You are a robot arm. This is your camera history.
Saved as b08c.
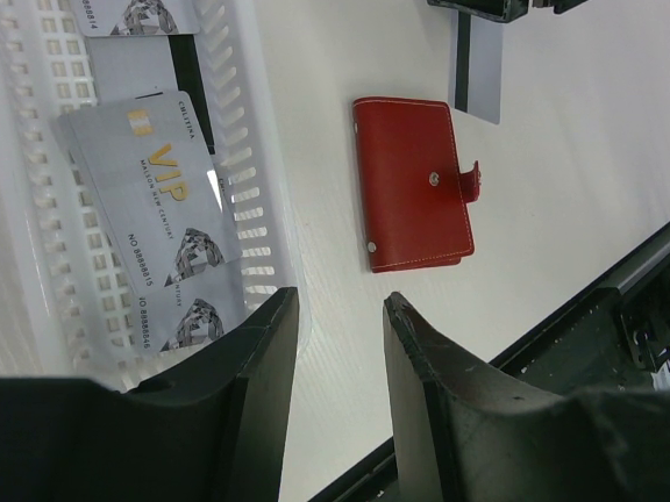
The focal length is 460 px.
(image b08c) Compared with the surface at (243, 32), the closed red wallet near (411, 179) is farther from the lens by 0.080 metres.
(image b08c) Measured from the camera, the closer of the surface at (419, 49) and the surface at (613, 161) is the surface at (419, 49).
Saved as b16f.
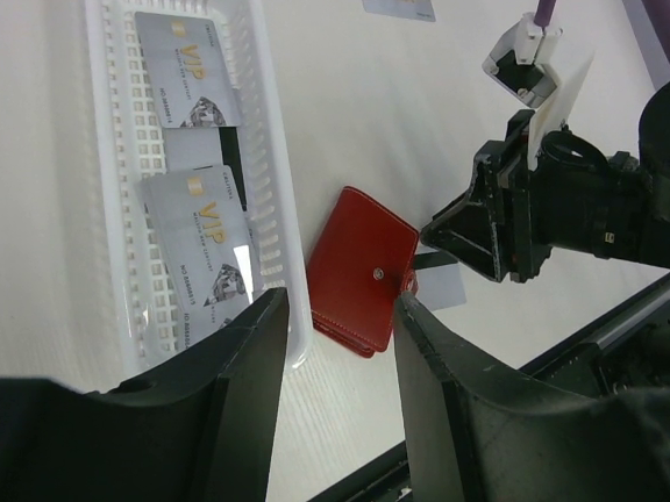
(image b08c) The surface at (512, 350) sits 0.345 metres from the camera.
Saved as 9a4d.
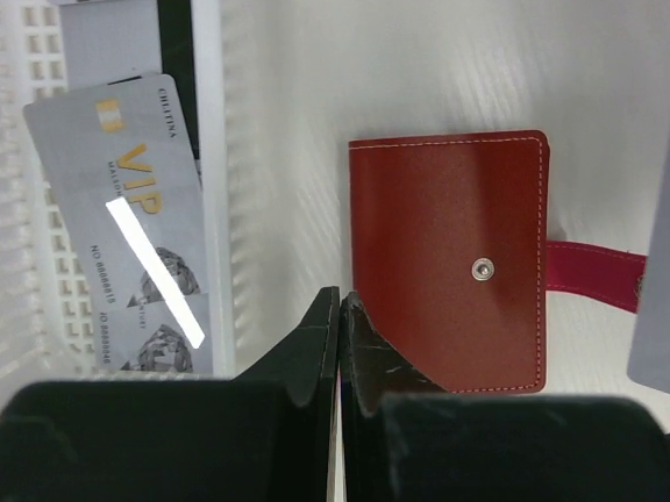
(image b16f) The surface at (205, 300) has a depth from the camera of 0.281 metres.
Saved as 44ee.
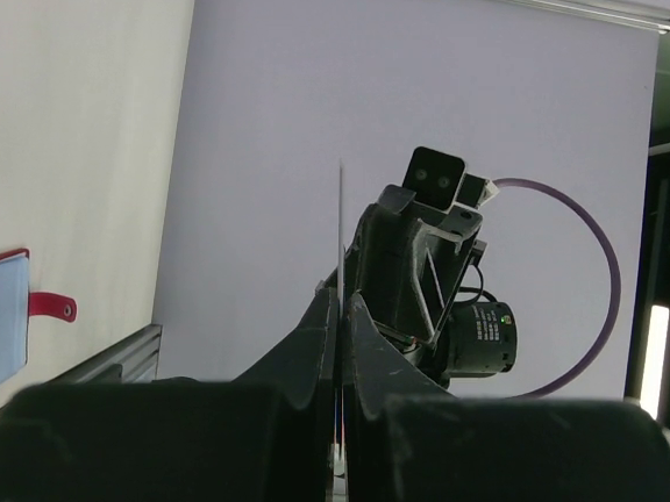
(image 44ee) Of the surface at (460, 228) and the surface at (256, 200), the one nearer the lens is the surface at (460, 228).
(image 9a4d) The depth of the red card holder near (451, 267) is 0.175 metres.
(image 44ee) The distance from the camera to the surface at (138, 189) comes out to 0.635 metres.
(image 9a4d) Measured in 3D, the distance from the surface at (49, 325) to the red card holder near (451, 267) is 0.170 metres.
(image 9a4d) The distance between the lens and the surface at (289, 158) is 0.180 metres.
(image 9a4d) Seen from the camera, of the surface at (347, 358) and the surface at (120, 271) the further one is the surface at (120, 271).
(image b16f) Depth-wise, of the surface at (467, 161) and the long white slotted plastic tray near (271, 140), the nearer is the long white slotted plastic tray near (271, 140).
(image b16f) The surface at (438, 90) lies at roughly 0.425 metres from the camera.
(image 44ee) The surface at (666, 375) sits 1.789 metres from the camera.
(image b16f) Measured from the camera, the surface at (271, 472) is 0.287 metres away.
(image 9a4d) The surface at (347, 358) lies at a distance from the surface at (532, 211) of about 0.114 metres.
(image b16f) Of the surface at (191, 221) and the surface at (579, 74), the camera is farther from the surface at (191, 221).
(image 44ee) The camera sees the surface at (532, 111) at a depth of 0.870 metres.
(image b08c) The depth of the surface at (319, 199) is 0.264 metres.
